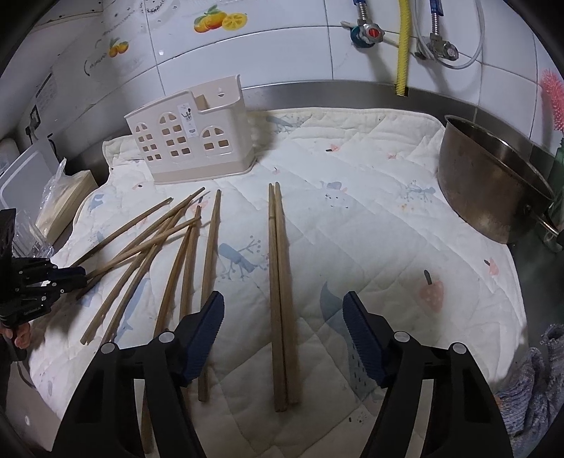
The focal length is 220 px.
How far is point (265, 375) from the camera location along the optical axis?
0.121m

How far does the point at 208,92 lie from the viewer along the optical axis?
259mm

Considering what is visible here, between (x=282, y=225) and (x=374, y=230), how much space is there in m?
0.091

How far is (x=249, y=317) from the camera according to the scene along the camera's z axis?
15.3cm

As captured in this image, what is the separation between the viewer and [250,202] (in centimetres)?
25.3

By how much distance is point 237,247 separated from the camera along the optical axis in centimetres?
20.4

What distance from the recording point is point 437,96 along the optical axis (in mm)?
248

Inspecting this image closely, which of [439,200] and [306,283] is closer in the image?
[306,283]

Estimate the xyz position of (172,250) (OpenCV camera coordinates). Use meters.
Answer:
(-0.117, 0.012, 0.213)

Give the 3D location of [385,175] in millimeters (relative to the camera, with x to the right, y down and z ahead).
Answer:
(142, -87, 262)

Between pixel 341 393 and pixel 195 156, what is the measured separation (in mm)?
325

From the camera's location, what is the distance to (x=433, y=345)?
113mm

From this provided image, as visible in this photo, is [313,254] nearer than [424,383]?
No

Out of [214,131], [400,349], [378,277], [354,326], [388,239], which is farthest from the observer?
[214,131]

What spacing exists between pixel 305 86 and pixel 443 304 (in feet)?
1.173

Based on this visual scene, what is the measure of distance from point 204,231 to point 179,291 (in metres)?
0.076

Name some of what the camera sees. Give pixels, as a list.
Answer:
- metal pot (494, 183)
- tissue pack (67, 197)
- blue-grey rag (529, 387)

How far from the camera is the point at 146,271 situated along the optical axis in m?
0.198
